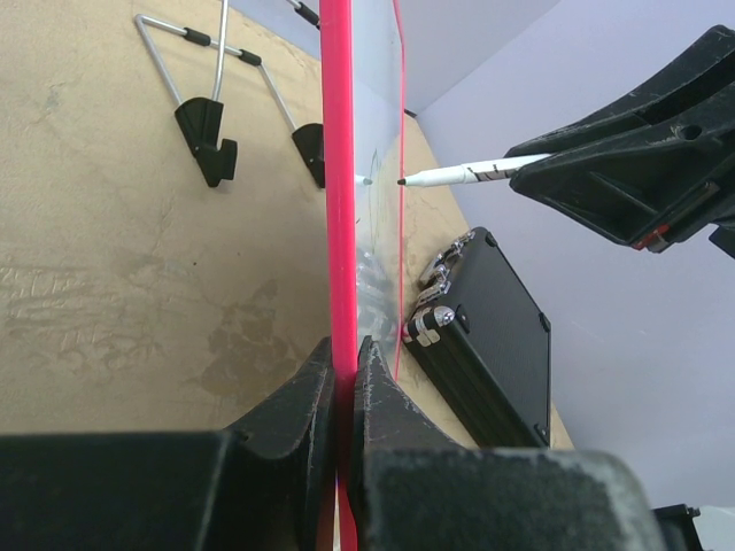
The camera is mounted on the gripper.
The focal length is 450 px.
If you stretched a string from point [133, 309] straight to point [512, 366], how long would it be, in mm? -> 395 mm
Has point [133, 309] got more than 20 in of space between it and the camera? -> no
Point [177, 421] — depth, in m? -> 0.248 m
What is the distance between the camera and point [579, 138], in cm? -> 22.4 cm
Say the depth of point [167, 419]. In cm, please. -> 24.5 cm
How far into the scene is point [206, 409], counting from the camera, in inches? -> 10.4 in
